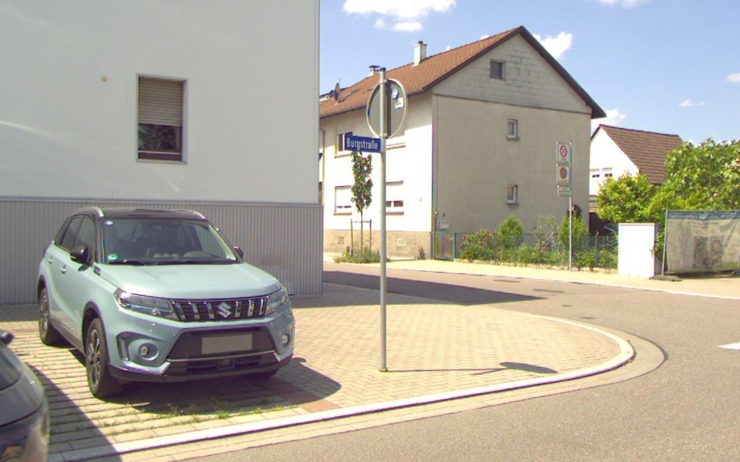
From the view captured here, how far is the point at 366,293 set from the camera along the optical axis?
13.8 metres

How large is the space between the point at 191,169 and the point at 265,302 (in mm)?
6791

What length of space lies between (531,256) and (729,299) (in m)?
10.2

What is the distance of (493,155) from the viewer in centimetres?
3121

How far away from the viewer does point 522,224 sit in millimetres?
32261

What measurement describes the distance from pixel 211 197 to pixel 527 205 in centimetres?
2267

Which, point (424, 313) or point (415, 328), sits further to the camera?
point (424, 313)

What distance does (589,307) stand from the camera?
13.0m

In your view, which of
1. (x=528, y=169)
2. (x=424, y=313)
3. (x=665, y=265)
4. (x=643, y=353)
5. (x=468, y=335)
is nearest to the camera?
(x=643, y=353)

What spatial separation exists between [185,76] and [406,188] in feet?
61.9

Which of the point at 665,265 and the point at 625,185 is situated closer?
the point at 665,265

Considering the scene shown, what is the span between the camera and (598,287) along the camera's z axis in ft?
55.7

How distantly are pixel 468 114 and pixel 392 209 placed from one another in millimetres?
5361

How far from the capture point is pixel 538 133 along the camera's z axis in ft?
108

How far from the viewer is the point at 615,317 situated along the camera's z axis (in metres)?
11.6

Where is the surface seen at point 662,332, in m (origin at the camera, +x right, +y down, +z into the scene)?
(4.19, 1.41, 10.12)

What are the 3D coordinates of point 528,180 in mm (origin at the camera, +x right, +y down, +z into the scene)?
(7468, -2343, 32472)

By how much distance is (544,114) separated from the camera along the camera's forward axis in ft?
108

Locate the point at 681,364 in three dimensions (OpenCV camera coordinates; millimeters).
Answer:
(3434, 1424, 7819)

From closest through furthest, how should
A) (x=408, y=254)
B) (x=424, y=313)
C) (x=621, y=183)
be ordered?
(x=424, y=313) → (x=621, y=183) → (x=408, y=254)

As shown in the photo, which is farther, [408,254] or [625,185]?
[408,254]

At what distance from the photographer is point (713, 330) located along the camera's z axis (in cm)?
1034

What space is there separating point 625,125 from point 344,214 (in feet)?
87.5
